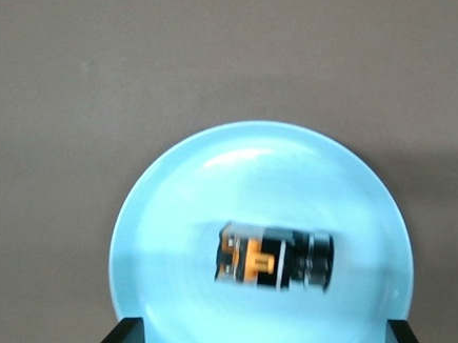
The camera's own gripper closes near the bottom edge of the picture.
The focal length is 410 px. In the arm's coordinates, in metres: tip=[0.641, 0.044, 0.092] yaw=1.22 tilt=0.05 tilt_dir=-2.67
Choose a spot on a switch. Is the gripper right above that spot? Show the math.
Switch: at (275, 256)
Spot straight below the gripper: (277, 292)
Offset right in the image ≈ -0.001 m
Offset up in the image ≈ 0.021 m
Image right, in the arm's axes = (cos(yaw), sin(yaw)) = (cos(1.22), sin(1.22)) = (0.344, 0.939)
Image up, in the arm's axes = (-sin(yaw), cos(yaw)) = (-0.939, 0.344)
Move = offset right × image right + offset up × image up = -0.001 × (0.344, 0.939) + 0.021 × (-0.939, 0.344) = (-0.020, 0.006) m
Goal = tip + move = (0.641, 0.044) + (-0.020, 0.006) = (0.621, 0.050) m
Length of the move = √((-0.020)² + 0.006²) = 0.021 m
Lined up (within 0.02 m)? 0.021 ≥ 0.02, so no
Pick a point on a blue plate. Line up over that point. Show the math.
Blue plate: at (162, 245)
Spot straight below the gripper: (277, 292)
Offset right in the image ≈ -0.075 m
Offset up in the image ≈ 0.022 m
Image right, in the arm's axes = (cos(yaw), sin(yaw)) = (cos(1.22), sin(1.22)) = (0.344, 0.939)
Image up, in the arm's axes = (-sin(yaw), cos(yaw)) = (-0.939, 0.344)
Move = offset right × image right + offset up × image up = -0.075 × (0.344, 0.939) + 0.022 × (-0.939, 0.344) = (-0.046, -0.063) m
Goal = tip + move = (0.641, 0.044) + (-0.046, -0.063) = (0.595, -0.019) m
Length of the move = √((-0.046)² + (-0.063)²) = 0.078 m
Lined up before the move (within 0.02 m)? 0.078 ≥ 0.02, so no
